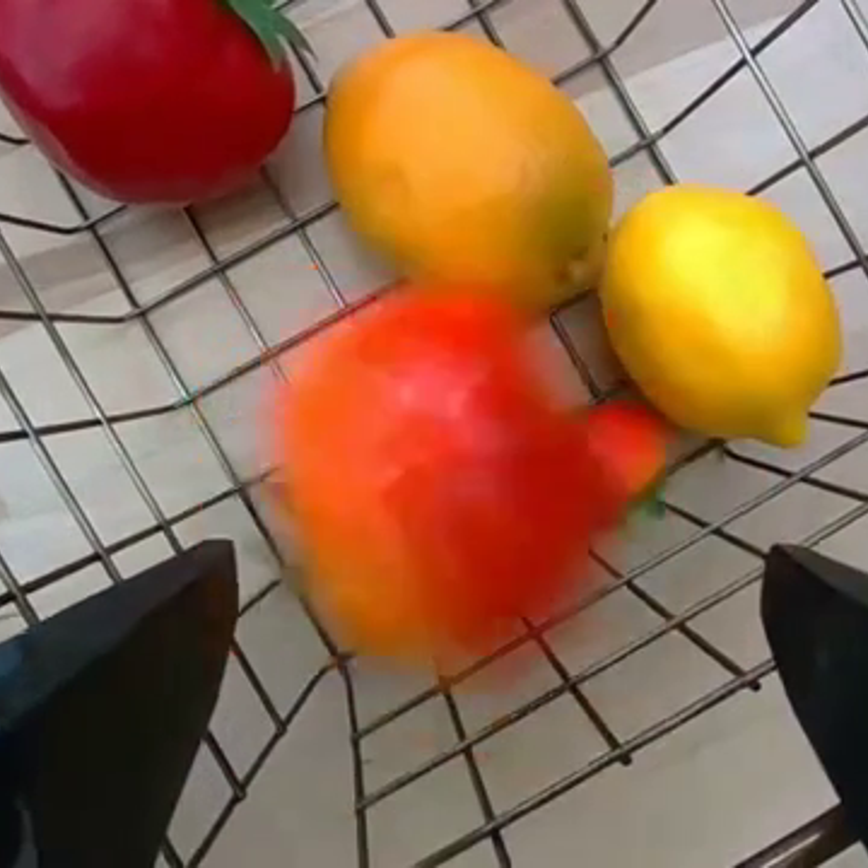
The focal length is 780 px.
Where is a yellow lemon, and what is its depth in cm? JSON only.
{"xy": [722, 314], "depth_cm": 17.6}
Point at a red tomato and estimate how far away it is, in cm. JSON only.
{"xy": [145, 88], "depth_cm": 16.4}
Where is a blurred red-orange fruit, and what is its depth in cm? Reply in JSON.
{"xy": [444, 471], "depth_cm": 15.5}
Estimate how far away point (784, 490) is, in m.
0.231
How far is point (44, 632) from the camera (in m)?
0.078
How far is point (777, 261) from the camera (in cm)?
17.6
